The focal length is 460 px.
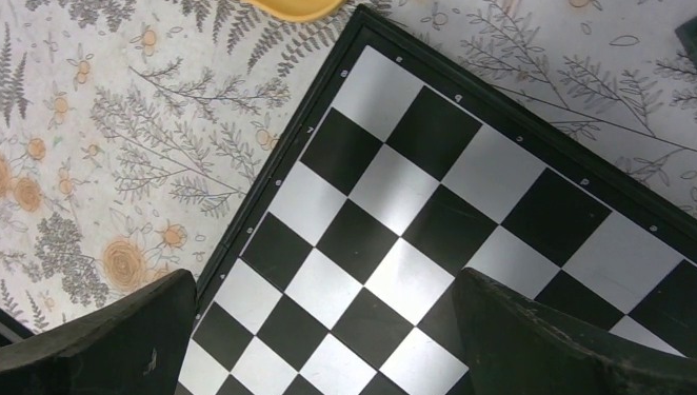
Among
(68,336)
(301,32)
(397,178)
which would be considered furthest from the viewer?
(301,32)

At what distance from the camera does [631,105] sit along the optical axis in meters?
0.226

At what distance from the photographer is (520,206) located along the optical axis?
22.6 centimetres

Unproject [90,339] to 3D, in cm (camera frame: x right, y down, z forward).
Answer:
(-4.9, 2.7, 8.3)

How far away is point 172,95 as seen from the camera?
0.301 meters

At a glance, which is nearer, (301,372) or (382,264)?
(382,264)

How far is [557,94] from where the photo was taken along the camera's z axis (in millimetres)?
234

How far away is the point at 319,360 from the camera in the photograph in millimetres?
268

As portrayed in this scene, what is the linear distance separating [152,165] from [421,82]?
194mm

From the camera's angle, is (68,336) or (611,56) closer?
(68,336)

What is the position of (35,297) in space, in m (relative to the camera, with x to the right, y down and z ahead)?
(-0.265, 0.084, 0.365)

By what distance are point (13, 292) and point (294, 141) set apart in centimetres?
30.5

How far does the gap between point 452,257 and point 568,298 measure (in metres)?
0.058

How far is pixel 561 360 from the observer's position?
0.083 m

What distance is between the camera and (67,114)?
0.330 meters

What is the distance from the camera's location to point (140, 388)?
0.100 meters

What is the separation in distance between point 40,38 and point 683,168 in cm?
41.3

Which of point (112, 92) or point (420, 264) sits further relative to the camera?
point (112, 92)

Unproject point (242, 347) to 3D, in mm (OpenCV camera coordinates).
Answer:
(-68, 96, 284)

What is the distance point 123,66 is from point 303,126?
0.492 ft

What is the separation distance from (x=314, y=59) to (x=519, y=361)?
0.214 m

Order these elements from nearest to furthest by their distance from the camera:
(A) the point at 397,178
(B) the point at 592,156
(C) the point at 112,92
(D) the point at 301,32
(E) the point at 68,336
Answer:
(E) the point at 68,336 < (B) the point at 592,156 < (A) the point at 397,178 < (D) the point at 301,32 < (C) the point at 112,92

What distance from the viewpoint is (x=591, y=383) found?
0.074 m
